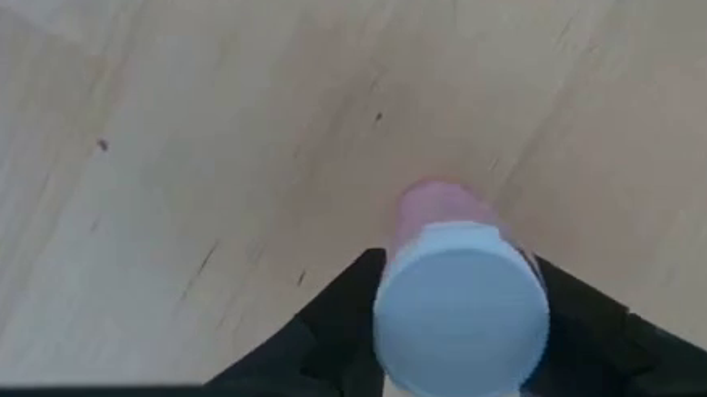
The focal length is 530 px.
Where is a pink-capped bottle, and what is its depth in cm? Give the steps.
Pixel: (459, 305)
Edge pixels: (382, 278), (548, 318)
Span in the image = √((548 − 382)² + (318 − 278)²) = 171 px
Real span ≈ 2.5 cm
Distance = focal length × real span / span in the image = 530 × 2.5 / 171 = 7.7 cm
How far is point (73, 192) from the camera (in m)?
0.130
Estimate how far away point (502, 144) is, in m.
0.137
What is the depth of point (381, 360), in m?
0.077
